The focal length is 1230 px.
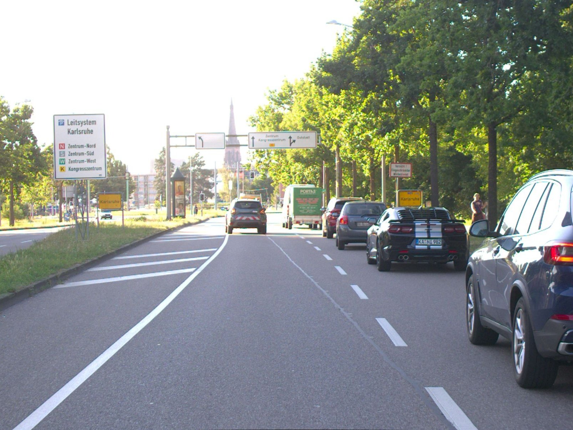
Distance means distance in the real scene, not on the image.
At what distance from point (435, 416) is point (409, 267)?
18107mm

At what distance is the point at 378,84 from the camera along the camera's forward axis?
146 feet

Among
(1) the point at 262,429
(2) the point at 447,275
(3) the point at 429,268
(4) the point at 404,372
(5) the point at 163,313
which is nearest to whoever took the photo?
(1) the point at 262,429

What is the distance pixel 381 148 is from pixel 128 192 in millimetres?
19657

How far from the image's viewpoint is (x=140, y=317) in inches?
610

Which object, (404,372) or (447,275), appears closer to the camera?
(404,372)

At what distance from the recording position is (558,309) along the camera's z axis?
8.74m

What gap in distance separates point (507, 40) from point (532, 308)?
76.2ft

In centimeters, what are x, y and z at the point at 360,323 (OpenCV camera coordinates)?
(89, 130, 1478)

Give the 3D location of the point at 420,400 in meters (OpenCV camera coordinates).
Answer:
(1.00, 1.38, 9.19)

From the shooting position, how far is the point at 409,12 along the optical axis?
42.9 m

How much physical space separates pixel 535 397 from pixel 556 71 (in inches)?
900

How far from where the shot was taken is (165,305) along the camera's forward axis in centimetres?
1731

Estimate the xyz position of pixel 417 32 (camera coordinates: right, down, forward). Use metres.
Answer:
(4.57, -6.32, 42.81)

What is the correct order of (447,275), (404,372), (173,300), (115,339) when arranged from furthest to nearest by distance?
(447,275) > (173,300) > (115,339) > (404,372)

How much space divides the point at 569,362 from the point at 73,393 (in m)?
3.79

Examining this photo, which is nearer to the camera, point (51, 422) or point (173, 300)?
point (51, 422)

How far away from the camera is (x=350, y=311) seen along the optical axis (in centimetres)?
1632

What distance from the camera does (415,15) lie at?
36.6 meters

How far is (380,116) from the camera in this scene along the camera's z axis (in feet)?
175

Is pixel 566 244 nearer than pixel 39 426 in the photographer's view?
No

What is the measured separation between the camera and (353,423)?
8.36m

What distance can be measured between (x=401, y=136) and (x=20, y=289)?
36548mm
